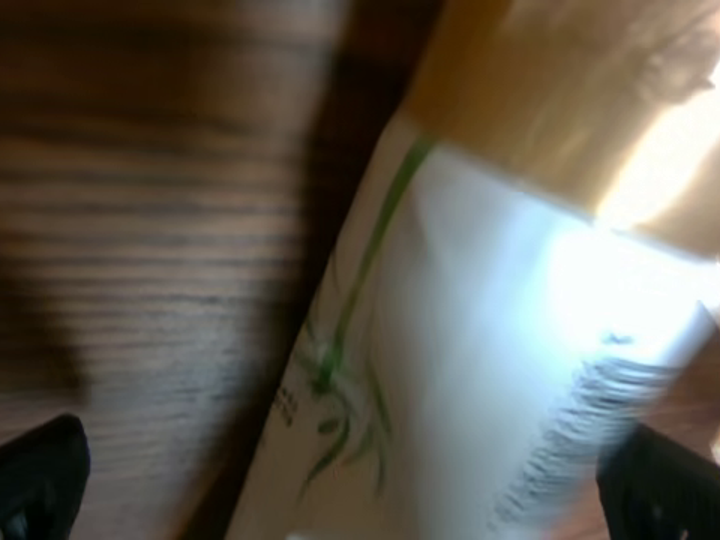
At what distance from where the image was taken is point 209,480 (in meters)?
0.130

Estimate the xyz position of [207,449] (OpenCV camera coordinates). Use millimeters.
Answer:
(-40, 47, 124)

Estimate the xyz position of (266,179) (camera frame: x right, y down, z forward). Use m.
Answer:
(-0.019, -0.018, 0.097)

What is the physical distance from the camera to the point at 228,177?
95 millimetres

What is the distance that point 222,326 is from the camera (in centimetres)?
11.0

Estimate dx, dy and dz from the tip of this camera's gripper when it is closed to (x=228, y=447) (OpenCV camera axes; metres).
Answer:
(-0.029, 0.013, 0.031)

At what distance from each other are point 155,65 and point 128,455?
9.4cm

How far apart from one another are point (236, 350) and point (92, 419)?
3.8 cm

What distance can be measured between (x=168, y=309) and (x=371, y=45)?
0.224 ft

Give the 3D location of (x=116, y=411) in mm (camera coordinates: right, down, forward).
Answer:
(-58, 34, 113)

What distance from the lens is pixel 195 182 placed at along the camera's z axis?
9.4cm

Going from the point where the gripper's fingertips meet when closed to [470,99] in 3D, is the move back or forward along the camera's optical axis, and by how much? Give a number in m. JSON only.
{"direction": "back", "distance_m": 0.017}

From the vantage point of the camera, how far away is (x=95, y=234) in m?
0.093

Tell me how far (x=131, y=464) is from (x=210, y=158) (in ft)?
0.273

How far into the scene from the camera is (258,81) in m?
0.089

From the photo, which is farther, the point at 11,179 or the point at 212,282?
the point at 212,282

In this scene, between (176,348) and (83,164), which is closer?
(83,164)

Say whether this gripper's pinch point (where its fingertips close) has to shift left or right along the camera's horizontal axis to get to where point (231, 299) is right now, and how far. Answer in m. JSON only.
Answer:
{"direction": "left", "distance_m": 0.023}

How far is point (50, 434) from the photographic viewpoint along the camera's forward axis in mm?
81

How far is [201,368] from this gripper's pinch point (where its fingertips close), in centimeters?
3.8

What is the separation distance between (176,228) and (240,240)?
0.013 meters

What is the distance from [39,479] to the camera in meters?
0.077

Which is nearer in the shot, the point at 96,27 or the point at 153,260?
the point at 96,27

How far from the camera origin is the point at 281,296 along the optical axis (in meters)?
0.110

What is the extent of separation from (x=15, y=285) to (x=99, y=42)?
0.050 meters
